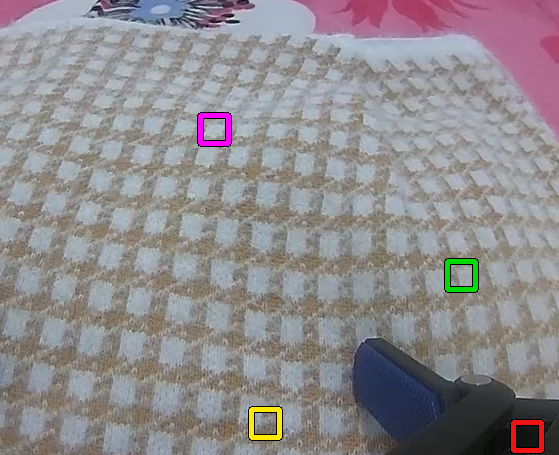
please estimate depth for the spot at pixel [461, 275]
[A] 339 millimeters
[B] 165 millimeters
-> B
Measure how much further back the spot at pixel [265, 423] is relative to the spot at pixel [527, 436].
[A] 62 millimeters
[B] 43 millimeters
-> A
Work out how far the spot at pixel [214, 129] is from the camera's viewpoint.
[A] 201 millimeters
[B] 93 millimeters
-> A
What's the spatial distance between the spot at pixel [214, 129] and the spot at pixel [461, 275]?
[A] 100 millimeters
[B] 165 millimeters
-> A
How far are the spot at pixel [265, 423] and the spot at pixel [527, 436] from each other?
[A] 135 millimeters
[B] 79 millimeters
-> B
